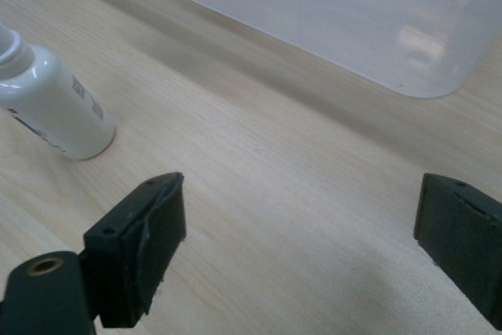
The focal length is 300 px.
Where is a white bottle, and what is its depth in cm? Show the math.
Pixel: (28, 83)
Endpoints: (12, 114), (56, 57)
Apparent size = √((56 - 12)² + (114 - 57)²) = 72 px
Real size ≈ 3.0 cm
Depth = focal length · real size / apparent size = 300 · 3.0 / 72 = 12.5 cm
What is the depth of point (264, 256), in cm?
13.2
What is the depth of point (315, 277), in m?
0.126
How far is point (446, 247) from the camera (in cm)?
8.2
